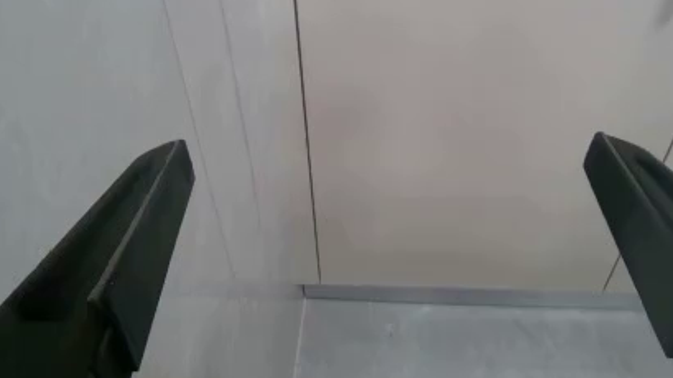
Question: What depth would a depth sensor at the camera report for the spot at column 580, row 286?
Answer: As far as I can tell, the spot at column 580, row 286 is 74.1 cm from the camera.

Question: From this vantage point, how far off is the spot at column 556, row 209?
Answer: From where the picture was taken, the spot at column 556, row 209 is about 64.3 cm away.

Question: quick q: the spot at column 596, row 87 under 90 cm from the cam? (Y/N)
Answer: Y.

Question: Give the depth of the spot at column 553, row 267 relative to the camera.
Answer: The spot at column 553, row 267 appears at a camera distance of 71.3 cm.

Question: Find the distance between the spot at column 222, row 357 and the camera.
Answer: The distance from the camera to the spot at column 222, row 357 comes out to 41.5 cm.

